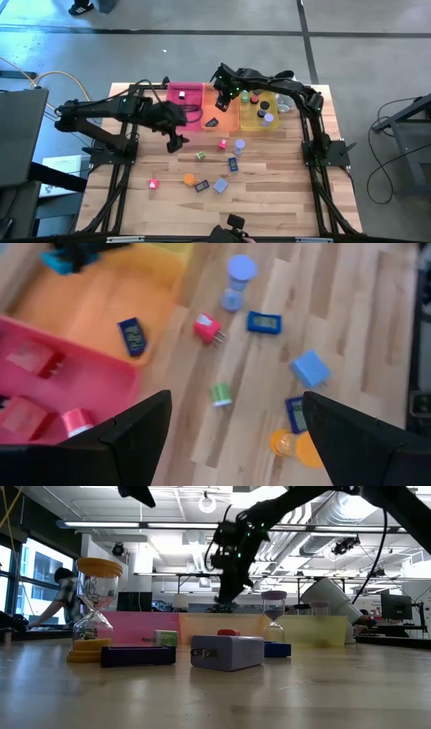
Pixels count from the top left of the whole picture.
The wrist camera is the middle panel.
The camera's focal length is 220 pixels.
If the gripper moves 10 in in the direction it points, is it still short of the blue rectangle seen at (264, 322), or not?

Yes.

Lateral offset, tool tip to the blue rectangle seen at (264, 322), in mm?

Right by 78 mm.

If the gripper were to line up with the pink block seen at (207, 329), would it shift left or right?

Left.

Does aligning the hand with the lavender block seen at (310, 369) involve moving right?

Yes.

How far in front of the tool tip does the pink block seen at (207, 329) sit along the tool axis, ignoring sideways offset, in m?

Roughly 0.268 m.

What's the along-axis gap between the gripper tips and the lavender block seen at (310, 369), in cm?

Roughly 25.6 cm.

